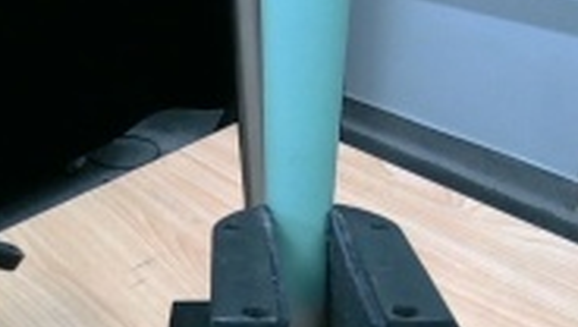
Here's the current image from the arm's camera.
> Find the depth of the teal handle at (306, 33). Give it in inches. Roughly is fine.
around 3 inches
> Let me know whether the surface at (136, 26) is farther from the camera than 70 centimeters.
yes
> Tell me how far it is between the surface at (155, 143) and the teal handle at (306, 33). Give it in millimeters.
around 1480 millimeters
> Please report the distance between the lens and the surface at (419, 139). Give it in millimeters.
around 1854 millimeters
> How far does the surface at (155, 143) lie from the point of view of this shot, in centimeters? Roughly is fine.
around 153 centimeters
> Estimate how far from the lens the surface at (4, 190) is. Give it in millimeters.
around 1302 millimeters
